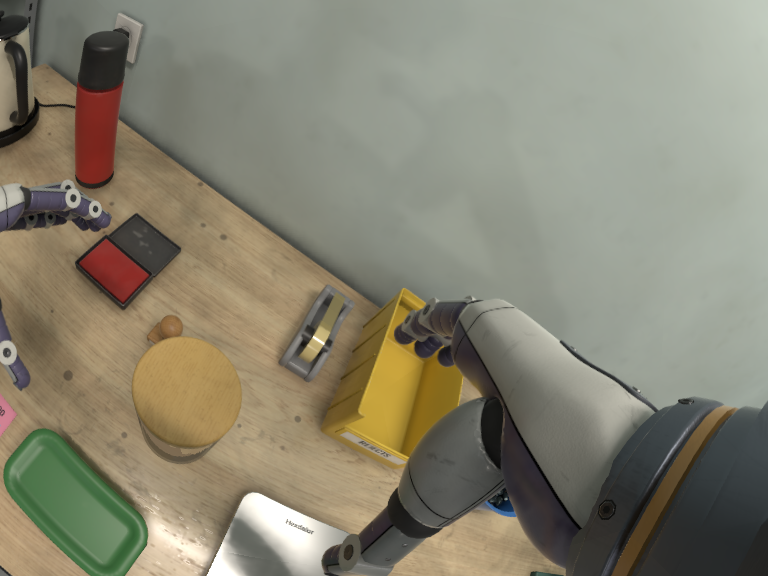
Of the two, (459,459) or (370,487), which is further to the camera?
(370,487)

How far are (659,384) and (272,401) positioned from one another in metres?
0.82

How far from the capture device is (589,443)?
61mm

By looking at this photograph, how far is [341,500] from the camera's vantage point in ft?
1.47

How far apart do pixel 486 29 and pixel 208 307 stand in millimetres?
544

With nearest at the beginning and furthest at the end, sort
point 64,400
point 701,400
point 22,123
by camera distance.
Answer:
point 701,400
point 64,400
point 22,123

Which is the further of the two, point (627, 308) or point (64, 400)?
point (627, 308)

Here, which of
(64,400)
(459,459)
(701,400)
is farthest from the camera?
(64,400)

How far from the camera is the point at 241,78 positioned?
466 millimetres

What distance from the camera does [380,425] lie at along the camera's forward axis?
55.2 cm

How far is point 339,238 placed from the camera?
0.63 m

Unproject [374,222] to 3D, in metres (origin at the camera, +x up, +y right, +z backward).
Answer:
(0.109, -0.016, -0.586)

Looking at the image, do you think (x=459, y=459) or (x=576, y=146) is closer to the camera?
(x=459, y=459)

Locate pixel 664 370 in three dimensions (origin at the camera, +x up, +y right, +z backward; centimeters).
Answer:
(-18.3, 62.4, -60.8)

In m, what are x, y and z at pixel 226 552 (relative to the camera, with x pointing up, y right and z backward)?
(-0.313, -0.187, -0.313)

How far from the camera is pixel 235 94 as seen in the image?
1.596 feet

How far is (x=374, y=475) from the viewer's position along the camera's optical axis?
500mm

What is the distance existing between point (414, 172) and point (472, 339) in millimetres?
432

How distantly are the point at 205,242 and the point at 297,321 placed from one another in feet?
0.68

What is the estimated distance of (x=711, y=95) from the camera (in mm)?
282

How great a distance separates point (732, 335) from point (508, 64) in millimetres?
703

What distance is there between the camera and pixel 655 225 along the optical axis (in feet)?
1.42

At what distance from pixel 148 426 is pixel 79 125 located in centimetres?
46.0
